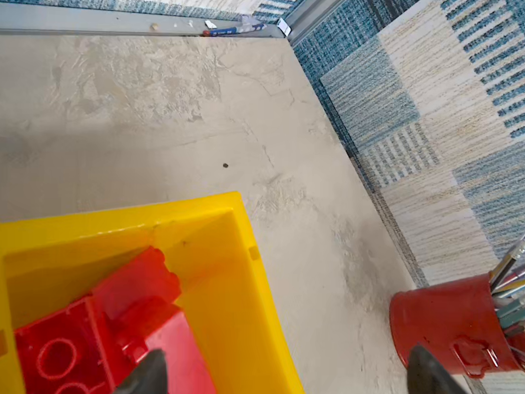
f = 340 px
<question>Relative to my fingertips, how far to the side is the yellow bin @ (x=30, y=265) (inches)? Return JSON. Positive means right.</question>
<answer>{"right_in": -3.7}</answer>
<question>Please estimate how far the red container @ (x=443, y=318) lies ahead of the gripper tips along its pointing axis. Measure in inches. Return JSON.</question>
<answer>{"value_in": 7.6}</answer>
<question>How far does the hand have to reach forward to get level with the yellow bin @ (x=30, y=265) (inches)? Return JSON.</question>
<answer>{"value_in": 1.4}</answer>
